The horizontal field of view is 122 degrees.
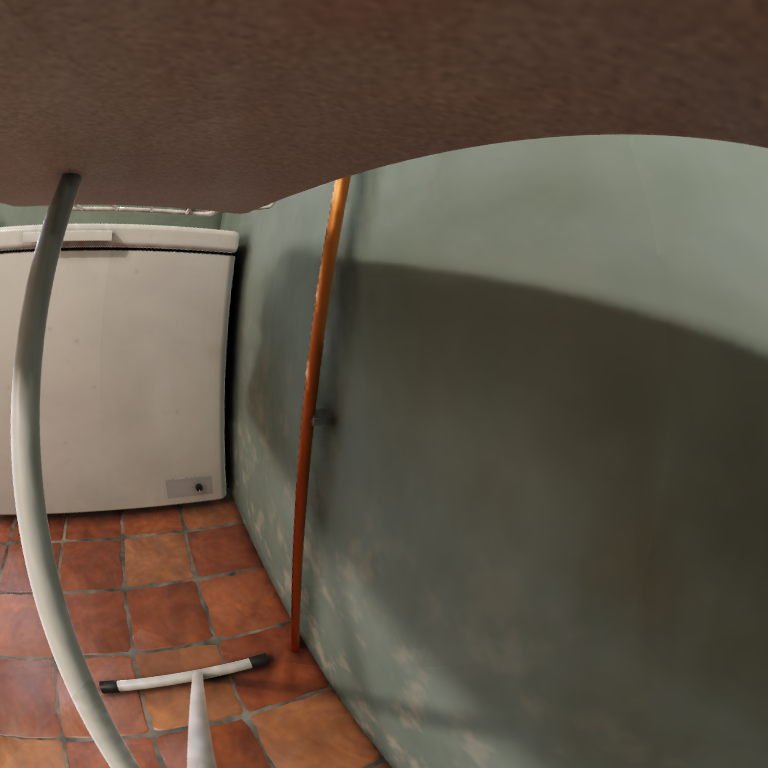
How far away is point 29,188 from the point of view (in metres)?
0.195

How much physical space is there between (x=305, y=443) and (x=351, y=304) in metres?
0.194

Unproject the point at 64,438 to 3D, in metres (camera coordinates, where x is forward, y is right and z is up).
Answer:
(0.701, -0.862, -0.147)

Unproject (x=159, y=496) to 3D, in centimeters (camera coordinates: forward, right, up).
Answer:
(91.8, -68.2, -34.2)

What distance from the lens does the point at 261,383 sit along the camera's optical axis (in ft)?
2.474

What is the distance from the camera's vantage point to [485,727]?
25.0 centimetres

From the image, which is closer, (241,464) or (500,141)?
(500,141)

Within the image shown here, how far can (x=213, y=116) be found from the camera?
0.395ft

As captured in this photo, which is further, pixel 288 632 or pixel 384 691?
pixel 288 632

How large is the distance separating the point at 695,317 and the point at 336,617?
617mm

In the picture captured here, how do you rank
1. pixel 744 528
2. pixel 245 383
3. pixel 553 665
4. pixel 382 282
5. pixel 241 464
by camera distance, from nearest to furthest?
pixel 744 528 → pixel 553 665 → pixel 382 282 → pixel 245 383 → pixel 241 464

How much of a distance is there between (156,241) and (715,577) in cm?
104.6

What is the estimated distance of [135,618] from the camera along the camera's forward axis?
0.579 m

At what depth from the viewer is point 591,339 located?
198 millimetres

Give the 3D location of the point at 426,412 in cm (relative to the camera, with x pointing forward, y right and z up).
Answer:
(32.8, 3.9, -2.6)

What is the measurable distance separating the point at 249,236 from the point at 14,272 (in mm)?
643

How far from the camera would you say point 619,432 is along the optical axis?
0.184 metres

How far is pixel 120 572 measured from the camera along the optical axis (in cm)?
68.3

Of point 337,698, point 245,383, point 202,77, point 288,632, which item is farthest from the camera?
point 245,383

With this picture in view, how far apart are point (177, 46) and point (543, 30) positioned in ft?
0.330

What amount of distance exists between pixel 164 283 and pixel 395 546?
2.631 ft

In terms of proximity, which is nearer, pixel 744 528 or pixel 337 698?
pixel 744 528

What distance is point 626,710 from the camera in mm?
144
